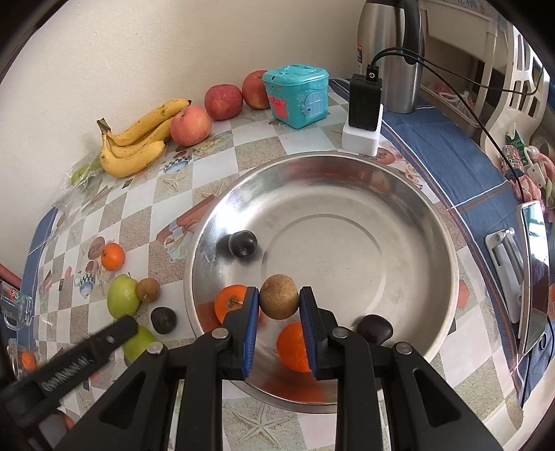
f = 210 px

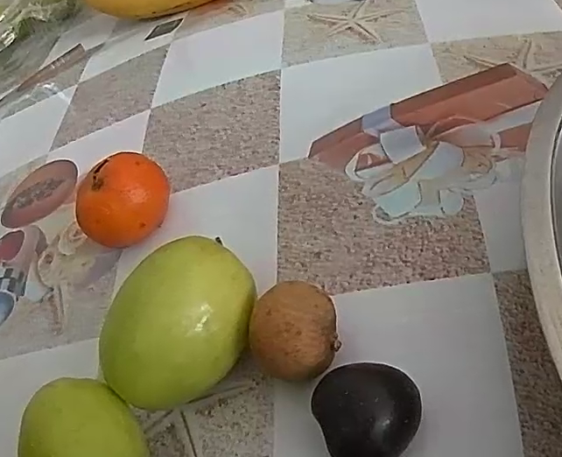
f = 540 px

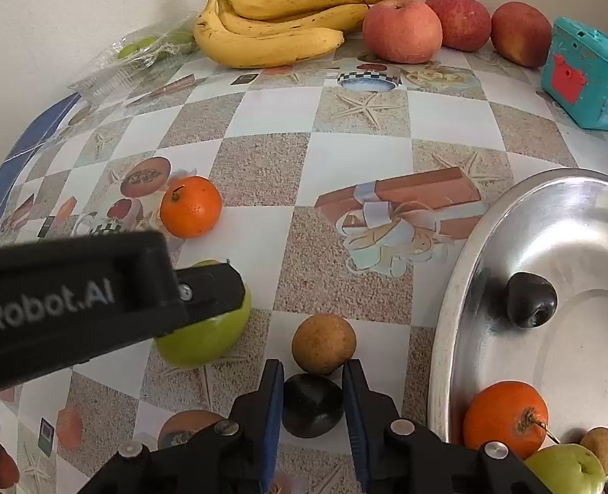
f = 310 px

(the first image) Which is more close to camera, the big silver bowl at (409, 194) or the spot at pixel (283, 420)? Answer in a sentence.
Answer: The spot at pixel (283, 420) sits closer.
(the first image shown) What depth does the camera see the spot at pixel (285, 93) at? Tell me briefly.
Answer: 23.7 cm.
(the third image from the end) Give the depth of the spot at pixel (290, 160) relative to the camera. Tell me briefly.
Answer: Approximately 20.9 cm.
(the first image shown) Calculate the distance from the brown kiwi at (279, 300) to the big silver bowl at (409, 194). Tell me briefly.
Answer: 15.8 cm
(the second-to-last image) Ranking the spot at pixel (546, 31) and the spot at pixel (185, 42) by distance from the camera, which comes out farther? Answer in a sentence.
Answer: The spot at pixel (185, 42) is the farther one.
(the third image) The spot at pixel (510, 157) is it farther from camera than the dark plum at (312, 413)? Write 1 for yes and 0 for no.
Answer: 1
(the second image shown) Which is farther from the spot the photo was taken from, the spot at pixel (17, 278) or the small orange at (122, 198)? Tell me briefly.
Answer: The spot at pixel (17, 278), by depth.
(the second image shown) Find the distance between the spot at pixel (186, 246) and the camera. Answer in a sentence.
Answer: I'd estimate 14.6 cm.
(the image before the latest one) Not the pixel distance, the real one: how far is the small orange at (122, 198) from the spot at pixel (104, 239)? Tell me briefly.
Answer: Roughly 1.8 cm in a straight line.
